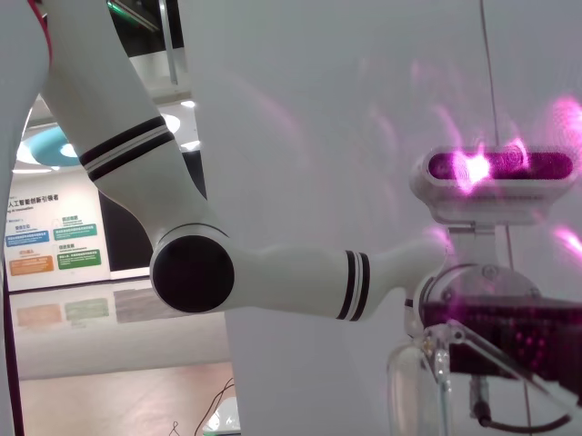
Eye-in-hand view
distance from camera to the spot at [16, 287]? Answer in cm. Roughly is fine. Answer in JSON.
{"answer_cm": 403}
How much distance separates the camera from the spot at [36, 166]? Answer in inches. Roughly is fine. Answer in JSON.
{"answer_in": 155}
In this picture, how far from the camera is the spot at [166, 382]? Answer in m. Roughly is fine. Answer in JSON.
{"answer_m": 2.75}
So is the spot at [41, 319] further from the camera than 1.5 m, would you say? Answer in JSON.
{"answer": true}
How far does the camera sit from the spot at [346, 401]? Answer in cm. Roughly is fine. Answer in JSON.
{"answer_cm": 71}
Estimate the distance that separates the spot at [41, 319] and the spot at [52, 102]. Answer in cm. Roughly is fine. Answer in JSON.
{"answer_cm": 366}
